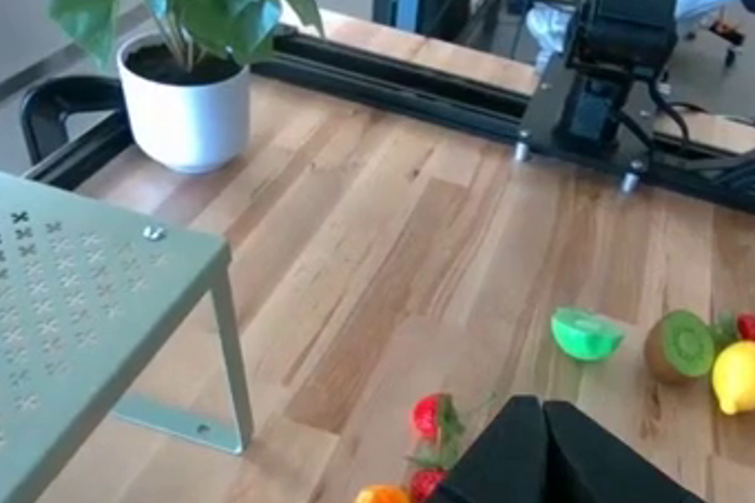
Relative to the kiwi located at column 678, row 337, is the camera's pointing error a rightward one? no
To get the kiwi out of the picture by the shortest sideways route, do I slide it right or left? right
